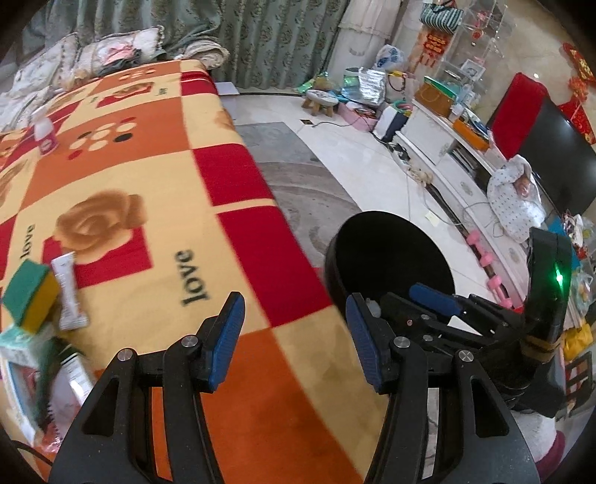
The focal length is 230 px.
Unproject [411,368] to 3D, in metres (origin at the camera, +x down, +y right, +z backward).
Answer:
(0.041, 0.038, -0.061)

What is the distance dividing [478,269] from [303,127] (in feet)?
4.90

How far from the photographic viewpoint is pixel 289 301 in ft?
0.67

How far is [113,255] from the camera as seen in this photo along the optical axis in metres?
0.18

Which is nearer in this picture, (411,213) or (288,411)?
(288,411)

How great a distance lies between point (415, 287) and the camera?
0.21 meters

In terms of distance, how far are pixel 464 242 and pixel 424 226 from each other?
380 millimetres

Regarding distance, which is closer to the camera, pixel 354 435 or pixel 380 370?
pixel 380 370

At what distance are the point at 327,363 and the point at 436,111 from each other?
1669mm

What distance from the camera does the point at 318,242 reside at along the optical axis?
88.7cm

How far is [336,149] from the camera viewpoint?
1.37m

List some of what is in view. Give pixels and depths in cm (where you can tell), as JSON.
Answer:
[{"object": "blanket", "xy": [156, 208], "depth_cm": 22.5}, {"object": "sponge", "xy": [27, 293]}]

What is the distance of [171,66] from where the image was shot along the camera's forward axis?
0.57 m

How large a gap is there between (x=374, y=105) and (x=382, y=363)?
206.8cm

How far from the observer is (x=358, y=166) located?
1.31 meters

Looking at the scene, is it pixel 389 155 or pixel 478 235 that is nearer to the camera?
pixel 478 235

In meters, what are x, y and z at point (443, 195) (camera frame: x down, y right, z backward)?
(-0.336, 1.030, -1.329)

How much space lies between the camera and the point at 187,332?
0.17 metres
